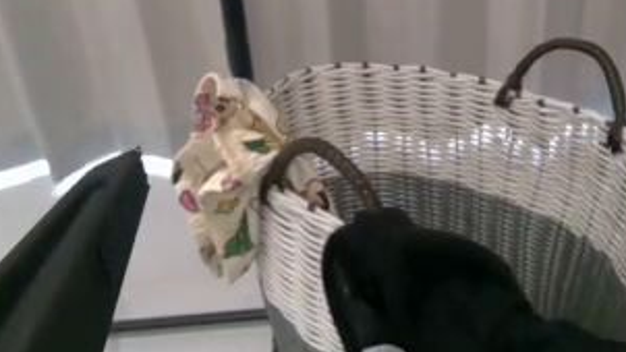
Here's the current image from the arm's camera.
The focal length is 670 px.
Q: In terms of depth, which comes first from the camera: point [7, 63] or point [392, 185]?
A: point [392, 185]
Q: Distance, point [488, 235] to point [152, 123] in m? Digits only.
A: 0.88
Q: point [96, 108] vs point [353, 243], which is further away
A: point [96, 108]
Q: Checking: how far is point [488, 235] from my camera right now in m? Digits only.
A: 0.81
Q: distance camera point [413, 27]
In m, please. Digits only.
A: 1.36
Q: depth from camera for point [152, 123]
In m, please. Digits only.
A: 1.47
